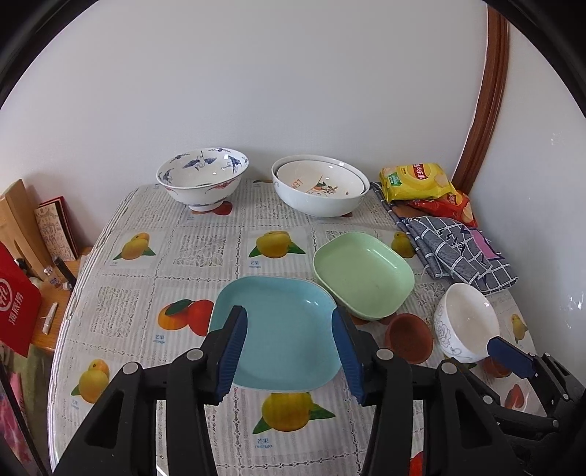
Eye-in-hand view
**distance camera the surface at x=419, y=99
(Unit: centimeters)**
41.4 centimeters.

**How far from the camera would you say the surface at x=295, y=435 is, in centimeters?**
17.9 centimeters.

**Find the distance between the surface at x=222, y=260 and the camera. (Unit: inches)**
13.2 inches.

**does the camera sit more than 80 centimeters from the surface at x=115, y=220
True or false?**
False.

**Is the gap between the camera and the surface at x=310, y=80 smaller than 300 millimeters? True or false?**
False.

